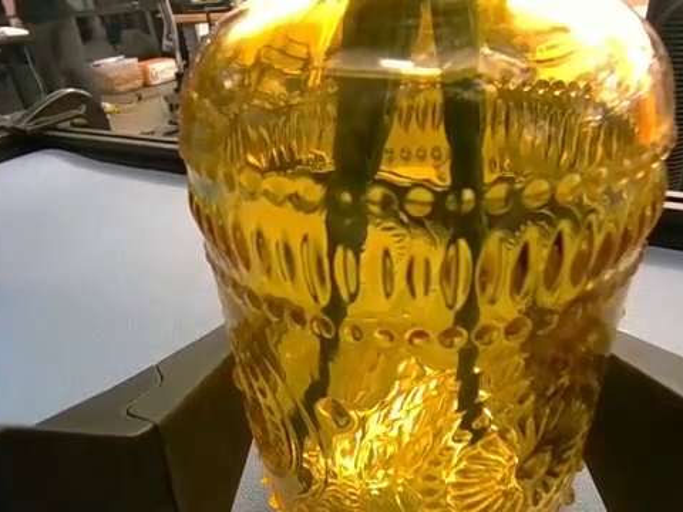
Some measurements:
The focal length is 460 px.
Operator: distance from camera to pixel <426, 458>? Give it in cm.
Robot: 7.1 cm
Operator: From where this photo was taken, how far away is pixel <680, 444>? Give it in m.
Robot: 0.064 m
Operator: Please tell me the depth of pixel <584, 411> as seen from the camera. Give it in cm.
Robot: 7.4 cm
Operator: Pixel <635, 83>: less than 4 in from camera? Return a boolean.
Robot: true
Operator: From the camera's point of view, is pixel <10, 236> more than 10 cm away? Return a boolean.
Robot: true
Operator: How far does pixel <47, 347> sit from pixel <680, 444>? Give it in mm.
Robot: 186 mm
